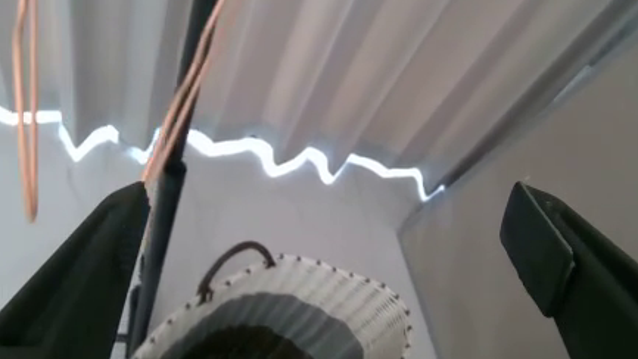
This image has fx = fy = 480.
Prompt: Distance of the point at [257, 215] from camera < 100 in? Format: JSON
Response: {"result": true}

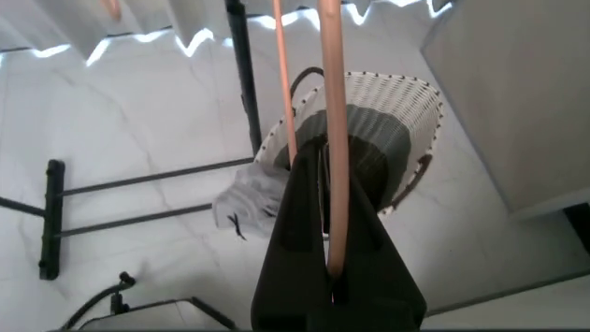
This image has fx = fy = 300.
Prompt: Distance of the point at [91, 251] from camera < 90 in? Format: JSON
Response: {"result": true}

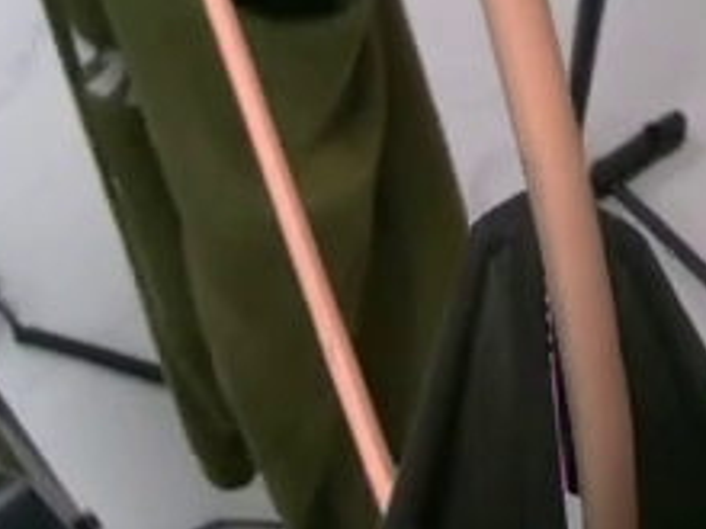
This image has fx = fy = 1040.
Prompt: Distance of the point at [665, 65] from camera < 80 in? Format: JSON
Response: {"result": true}

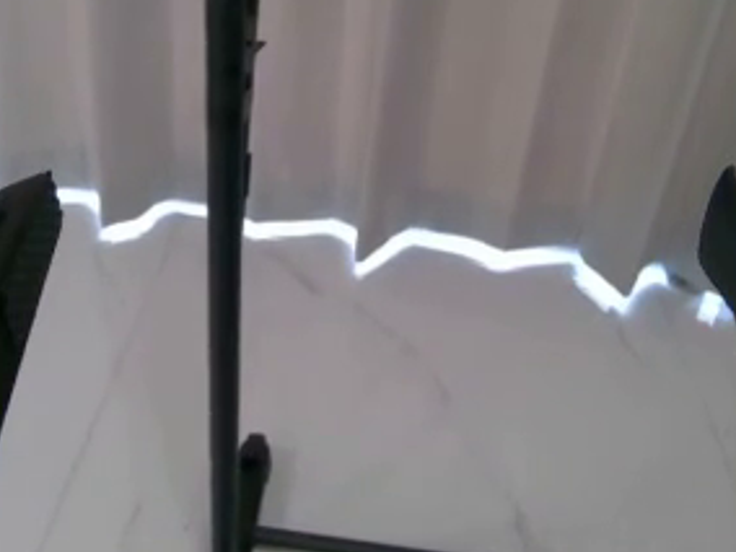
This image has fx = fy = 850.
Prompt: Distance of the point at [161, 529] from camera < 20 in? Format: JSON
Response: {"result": false}

